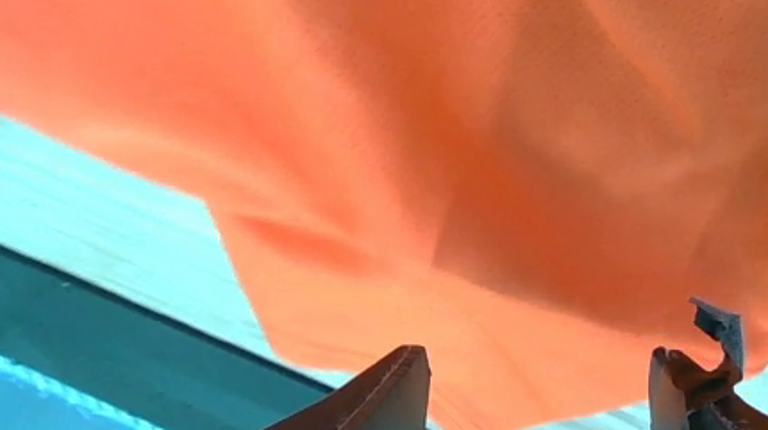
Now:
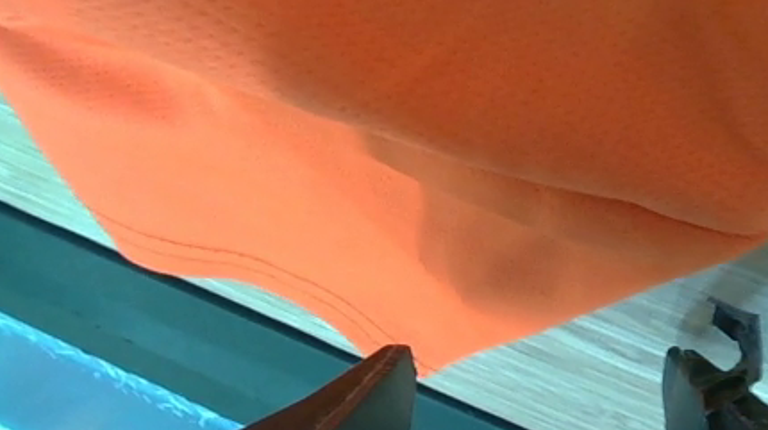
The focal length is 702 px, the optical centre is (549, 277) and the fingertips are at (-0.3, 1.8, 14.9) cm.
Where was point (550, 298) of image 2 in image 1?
[604, 390]
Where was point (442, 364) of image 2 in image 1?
out of view
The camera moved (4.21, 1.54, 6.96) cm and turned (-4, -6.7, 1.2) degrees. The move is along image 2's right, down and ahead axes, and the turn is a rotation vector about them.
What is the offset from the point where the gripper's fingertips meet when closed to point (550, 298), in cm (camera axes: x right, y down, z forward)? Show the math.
Match in image 1: (604, 390)
Lens distortion: small
Corrected for the turn = (604, 390) rotated by (4, 6.7, -1.2) degrees = (689, 340)
Parallax in x = 689 - 550 = 139 px
Pixels from centre = 689 - 549 = 140 px
Depth = (focal length * move right - pixels from centre * move ahead) / parallax = (702 * 4.21 - 140 * 6.96) / 139 = (2955.42 - 974.4) / 139 = 1981.02 / 139 = 14.3 cm
Right of the camera = (x - centre x) * depth / focal length = (550 - 549) * 14.3 / 702 = 0.0 cm
Down from the camera = (y - centre y) * depth / focal length = (298 - 277) * 14.3 / 702 = 0.4 cm
Offset = (right, down, depth) - fingertips = (0.0, 0.4, 14.3) - (-0.3, 1.8, 14.9) = (0.3, -1.4, -0.6) cm
Between the fingers? maybe
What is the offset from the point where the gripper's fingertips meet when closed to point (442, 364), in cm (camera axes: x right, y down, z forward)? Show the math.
Match in image 1: out of view, so can't triangulate
Estimated depth ≈ 19.0 cm
Right of the camera = (x - centre x) * depth / focal length = (442 - 549) * 19.0 / 702 = -2.9 cm
Down from the camera = (y - centre y) * depth / focal length = (364 - 277) * 19.0 / 702 = 2.4 cm
Offset = (right, down, depth) - fingertips = (-2.9, 2.4, 19.0) - (-0.3, 1.8, 14.9) = (-2.6, 0.6, 4.1) cm
Between the fingers? no
